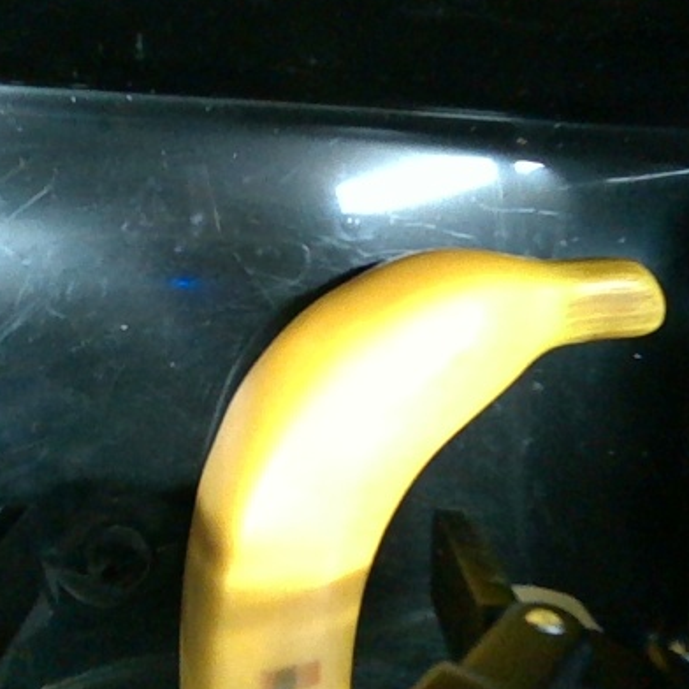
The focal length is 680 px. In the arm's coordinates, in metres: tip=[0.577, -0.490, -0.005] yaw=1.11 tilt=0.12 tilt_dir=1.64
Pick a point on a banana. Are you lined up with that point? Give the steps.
Banana: at (361, 424)
Spot straight below the gripper: (235, 548)
Offset right in the image ≈ 0.022 m
Offset up in the image ≈ 0.038 m
Image right, in the arm's axes = (cos(yaw), sin(yaw)) = (cos(1.11), sin(1.11)) = (0.445, 0.896)
Image up, in the arm's axes = (-sin(yaw), cos(yaw)) = (-0.896, 0.445)
Move = offset right × image right + offset up × image up = 0.022 × (0.445, 0.896) + 0.038 × (-0.896, 0.445) = (-0.024, 0.037) m
New position = tip + move = (0.577, -0.490) + (-0.024, 0.037) = (0.553, -0.453) m
Distance to move = √((-0.024)² + 0.037²) = 0.044 m
Lined up (within 0.02 m)? 0.044 ≥ 0.02, so no
